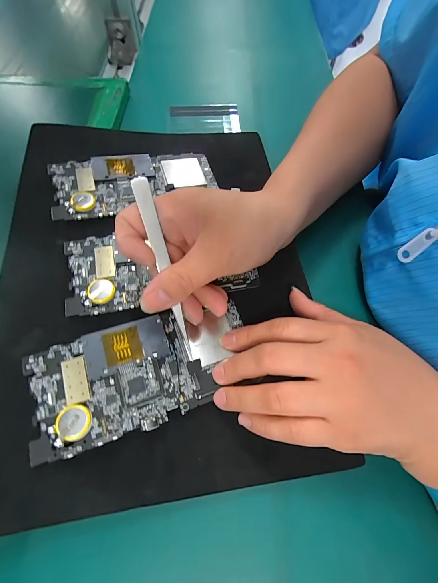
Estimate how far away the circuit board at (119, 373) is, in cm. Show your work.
Opposite edges: (31, 395), (242, 324)
True size across the view ~ 15.8 cm
Size in pixels = sqrt((242 - 31)**2 + (395 - 324)**2) = 223 px
Focal length ~ 270 px
Depth = focal length * true size / size in pixels = 270 * 15.8 / 223 = 19.1 cm
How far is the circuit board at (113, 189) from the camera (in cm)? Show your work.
Opposite edges: (54, 193), (214, 176)
True size across the view ~ 15.9 cm
Size in pixels = sqrt((214 - 54)**2 + (193 - 176)**2) = 161 px
Depth = focal length * true size / size in pixels = 270 * 15.9 / 161 = 26.7 cm
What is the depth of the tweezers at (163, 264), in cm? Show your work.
Opposite edges: (137, 176), (191, 355)
True size across the view ~ 12.3 cm
Size in pixels = sqrt((191 - 137)**2 + (355 - 176)**2) = 187 px
Depth = focal length * true size / size in pixels = 270 * 12.3 / 187 = 17.8 cm
